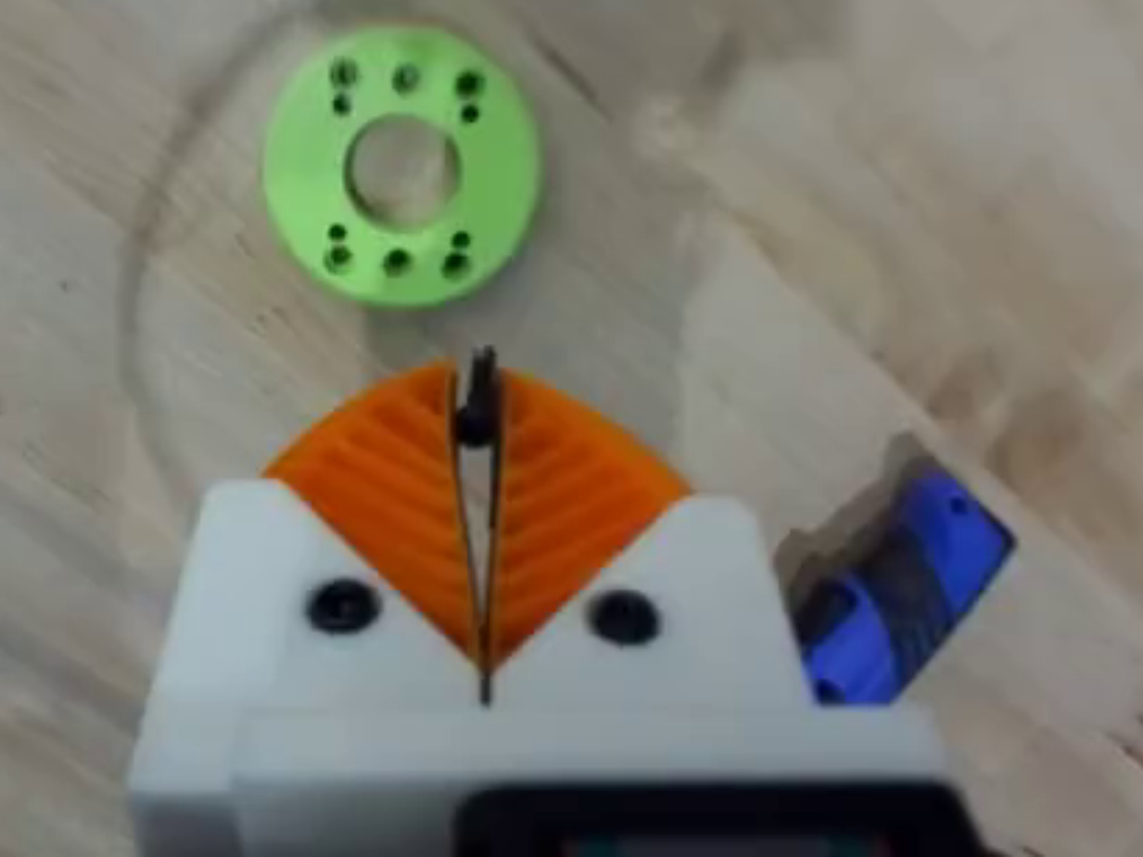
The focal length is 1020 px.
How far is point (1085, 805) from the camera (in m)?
0.438
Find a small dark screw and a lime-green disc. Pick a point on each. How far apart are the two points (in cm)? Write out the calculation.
Small dark screw: at (343, 602), depth ≈ 14.1 cm
Lime-green disc: at (399, 73), depth ≈ 31.7 cm
Difference in the image plane ≈ 11.9 cm
Depth difference = 31.7 - 14.1 = 17.6 cm
Straight-line distance = √(difference in the image plane² + depth difference²) = √(11.9² + 17.6²) = 21.2 cm
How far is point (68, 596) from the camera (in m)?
0.381
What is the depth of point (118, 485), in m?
0.369
